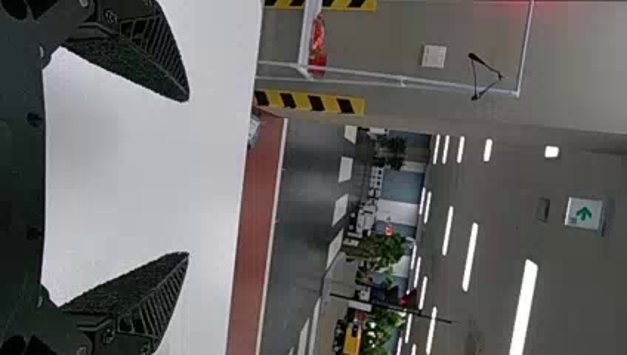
1. how much farther is point x=558, y=161 compared to point x=287, y=105
Point x=558, y=161 sits 1.18 m further back.
2. Is point x=85, y=227 nearer to the point the photo was taken from than point x=373, y=37? Yes or no?
yes
3. Could you estimate how far point x=531, y=216 is from the camera?
About 3.72 m.
4. how far is point x=275, y=193 from point x=531, y=216 in real life
Best guess: 3.00 m.
5. which is nearer, point x=380, y=30 or point x=275, y=193
That would be point x=380, y=30.
6. Straight-line distance, point x=85, y=227 to point x=558, y=161?
Close to 4.06 m.
